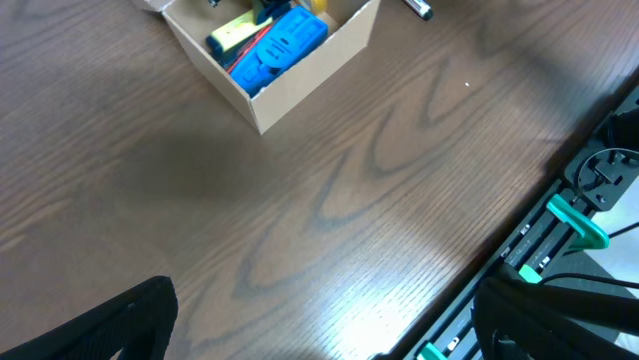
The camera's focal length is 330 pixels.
Seen from the camera, point (589,223) lies at a depth of 36 cm.
The distance separating point (589,223) and point (145,219) is roughly 51 cm.
The distance from the camera to point (354,249) comes out to 38 cm.
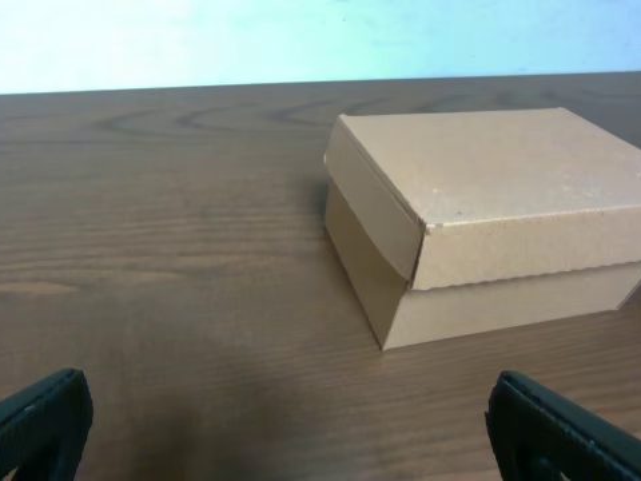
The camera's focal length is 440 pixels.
Seen from the camera, point (291,372) lies at a depth of 26 cm.
The distance separating point (640,66) and point (164,120) is roughly 84 cm.
The distance from the camera to point (297,62) comes out to 60 cm.
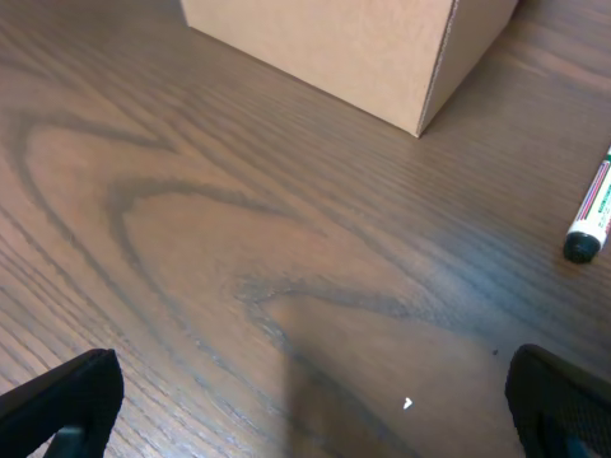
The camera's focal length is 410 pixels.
Seen from the camera, point (261,85) lies at a depth of 27 cm.
The distance separating point (400,374) and point (203,438) is roughly 9 cm.
The distance from the camera to point (400,374) comes out to 18 cm.
